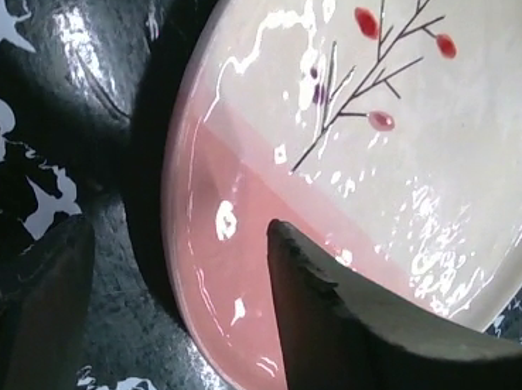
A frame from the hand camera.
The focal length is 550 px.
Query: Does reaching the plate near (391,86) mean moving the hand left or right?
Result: right
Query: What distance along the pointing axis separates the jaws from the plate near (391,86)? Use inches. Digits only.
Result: 2
